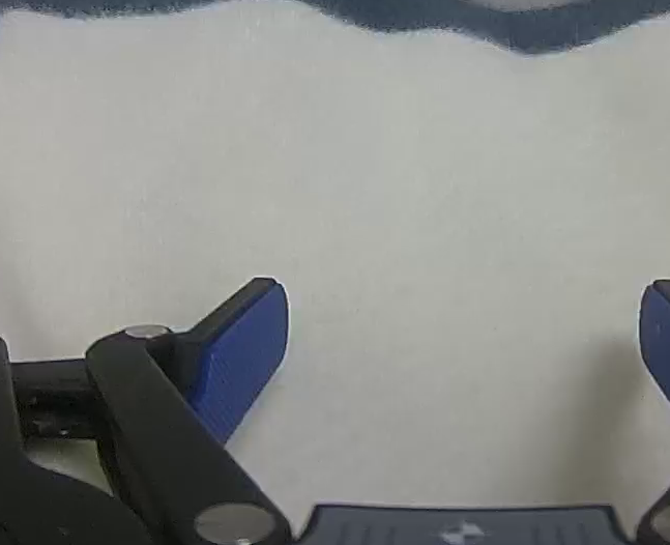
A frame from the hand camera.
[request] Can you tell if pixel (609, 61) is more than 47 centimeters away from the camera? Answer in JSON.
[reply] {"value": false}
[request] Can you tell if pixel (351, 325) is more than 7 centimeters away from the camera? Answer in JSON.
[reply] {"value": true}
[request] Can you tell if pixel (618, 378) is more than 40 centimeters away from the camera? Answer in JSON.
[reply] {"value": false}
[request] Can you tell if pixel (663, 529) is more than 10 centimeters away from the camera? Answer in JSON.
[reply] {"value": false}
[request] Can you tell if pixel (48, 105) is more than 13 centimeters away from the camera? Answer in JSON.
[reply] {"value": true}
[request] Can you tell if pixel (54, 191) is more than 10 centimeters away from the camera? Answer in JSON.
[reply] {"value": true}
